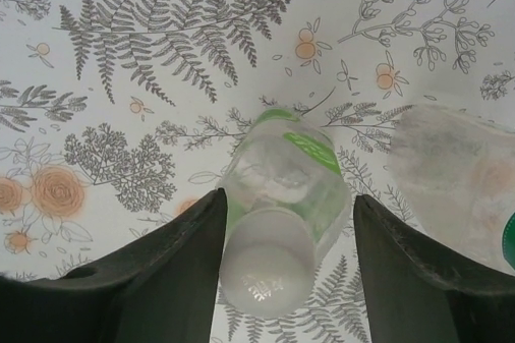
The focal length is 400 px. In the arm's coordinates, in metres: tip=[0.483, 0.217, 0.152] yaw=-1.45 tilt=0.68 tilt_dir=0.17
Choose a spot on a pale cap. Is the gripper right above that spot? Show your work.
Pale cap: at (263, 272)
Spot straight below the gripper: (289, 199)
Offset right in the picture ≈ -0.007 m
Offset up in the picture ≈ -0.012 m
Picture right, in the arm's axes = (cos(yaw), sin(yaw)) = (cos(-1.45), sin(-1.45)) = (0.121, -0.993)
Picture up, in the arm's axes = (-sin(yaw), cos(yaw)) = (0.993, 0.121)
Move = offset right × picture right + offset up × picture up = -0.007 × (0.121, -0.993) + (-0.012) × (0.993, 0.121) = (-0.013, 0.005) m
Goal = tip + move = (0.483, 0.217) + (-0.013, 0.005) = (0.470, 0.222) m
Length of the move = √((-0.013)² + 0.005²) = 0.014 m
Lined up (within 0.02 m)? 0.014 < 0.02, so yes
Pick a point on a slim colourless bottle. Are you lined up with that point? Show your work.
Slim colourless bottle: at (475, 179)
Spot straight below the gripper: (289, 199)
Offset right in the picture ≈ 0.077 m
Offset up in the picture ≈ 0.002 m
Picture right, in the arm's axes = (cos(yaw), sin(yaw)) = (cos(-1.45), sin(-1.45)) = (0.121, -0.993)
Picture up, in the arm's axes = (-sin(yaw), cos(yaw)) = (0.993, 0.121)
Move = offset right × picture right + offset up × picture up = 0.077 × (0.121, -0.993) + 0.002 × (0.993, 0.121) = (0.011, -0.076) m
Goal = tip + move = (0.483, 0.217) + (0.011, -0.076) = (0.494, 0.141) m
Length of the move = √(0.011² + (-0.076)²) = 0.077 m
Lined up (within 0.02 m)? 0.077 ≥ 0.02, so no
